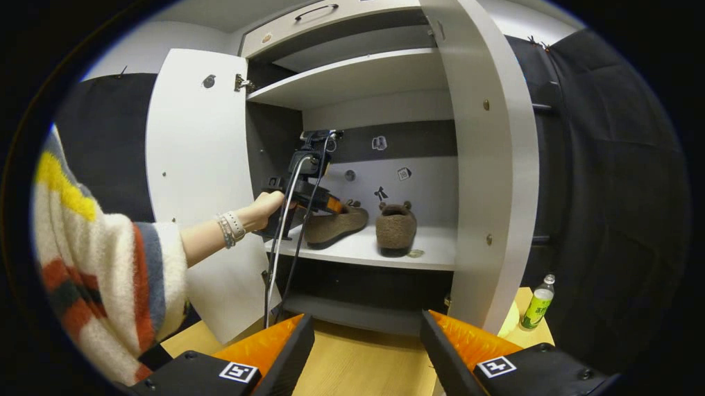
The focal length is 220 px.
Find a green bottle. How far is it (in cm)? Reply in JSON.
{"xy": [541, 299], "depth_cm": 39.1}
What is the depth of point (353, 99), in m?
0.61
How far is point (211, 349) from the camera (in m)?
0.48
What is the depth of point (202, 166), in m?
0.36
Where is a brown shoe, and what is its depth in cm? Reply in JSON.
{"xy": [396, 221], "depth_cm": 42.3}
